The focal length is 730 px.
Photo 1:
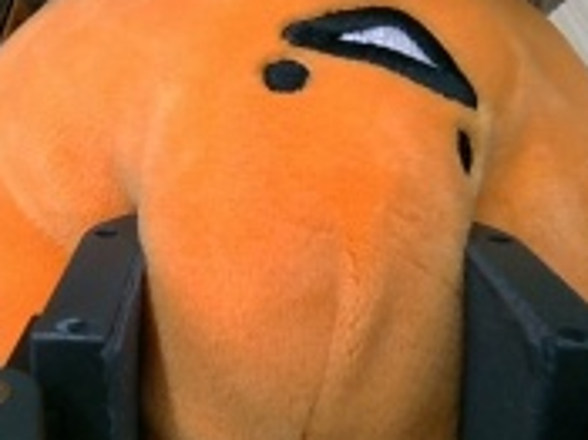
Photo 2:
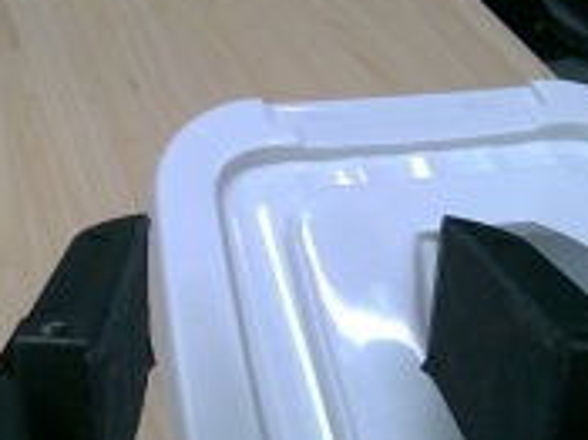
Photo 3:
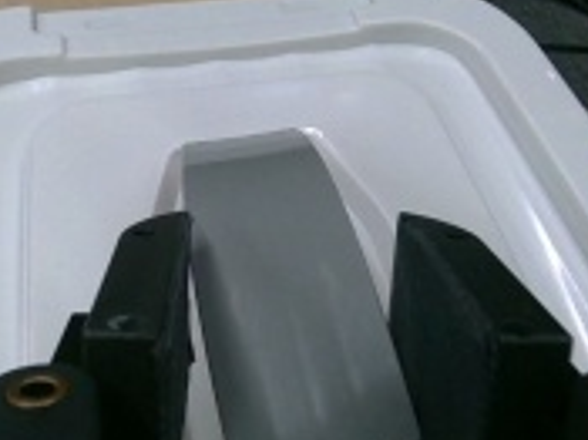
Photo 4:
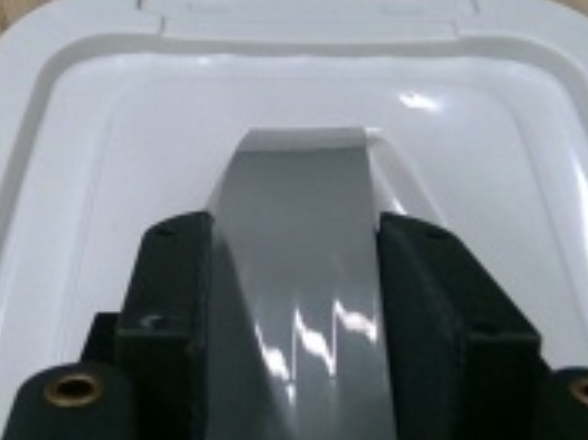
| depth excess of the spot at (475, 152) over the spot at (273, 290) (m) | 0.095 |
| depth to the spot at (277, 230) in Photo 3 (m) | 0.109 |
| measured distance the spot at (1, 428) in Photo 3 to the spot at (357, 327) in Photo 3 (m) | 0.050 |
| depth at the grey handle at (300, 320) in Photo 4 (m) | 0.091 |
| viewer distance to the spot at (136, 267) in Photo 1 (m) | 0.079 |
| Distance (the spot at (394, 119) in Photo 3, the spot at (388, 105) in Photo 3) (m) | 0.005 |
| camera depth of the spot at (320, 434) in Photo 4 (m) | 0.085 |
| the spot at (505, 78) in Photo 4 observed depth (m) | 0.206 |
